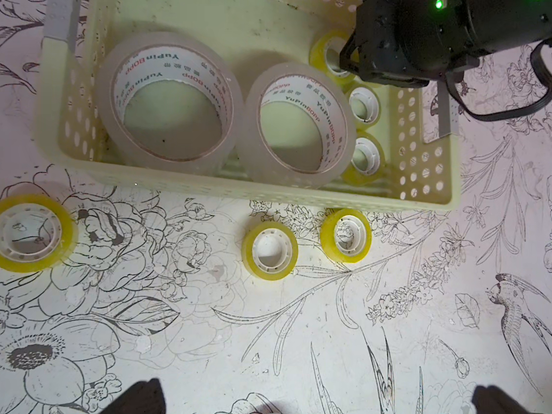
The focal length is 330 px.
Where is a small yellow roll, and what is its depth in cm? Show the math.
Location: (344, 230)
Edges: (320, 236), (371, 236)
Apparent size = 371 − 320 = 51 px
Physical size ≈ 5.1 cm
Distance from the camera = focal length × physical size ÷ apparent size = 330 × 5.1 ÷ 51 = 33.0 cm
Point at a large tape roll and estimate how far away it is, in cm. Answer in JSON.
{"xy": [155, 57], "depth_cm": 24.2}
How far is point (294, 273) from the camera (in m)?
0.302
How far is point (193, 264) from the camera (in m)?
0.267
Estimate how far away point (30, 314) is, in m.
0.221
